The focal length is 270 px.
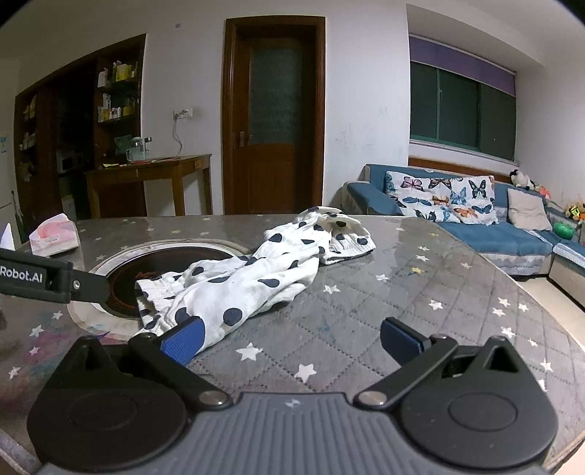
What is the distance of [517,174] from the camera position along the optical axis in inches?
86.39

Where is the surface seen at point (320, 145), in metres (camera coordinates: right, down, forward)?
(0.238, -0.906, 2.170)

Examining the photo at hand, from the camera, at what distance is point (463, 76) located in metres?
2.369

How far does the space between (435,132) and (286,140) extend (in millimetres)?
1860

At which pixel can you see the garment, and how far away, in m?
(248,281), 0.282 m

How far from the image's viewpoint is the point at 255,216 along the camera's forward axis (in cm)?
69.8

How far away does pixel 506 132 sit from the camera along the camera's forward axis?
8.472 feet

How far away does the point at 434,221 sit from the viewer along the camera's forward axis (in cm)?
189.8

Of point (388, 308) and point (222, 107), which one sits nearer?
point (388, 308)

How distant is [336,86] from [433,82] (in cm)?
153.6

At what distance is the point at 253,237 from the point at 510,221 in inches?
110.36

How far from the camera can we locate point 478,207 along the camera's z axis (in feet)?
6.734

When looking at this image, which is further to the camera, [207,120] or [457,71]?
[457,71]

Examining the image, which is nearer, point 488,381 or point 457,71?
point 488,381

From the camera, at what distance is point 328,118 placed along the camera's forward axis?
2.106 metres

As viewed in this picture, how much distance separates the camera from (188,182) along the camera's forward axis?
2.311 m

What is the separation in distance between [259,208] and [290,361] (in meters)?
2.479

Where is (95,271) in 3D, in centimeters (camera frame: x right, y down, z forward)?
(-35.6, 3.4, 39.5)
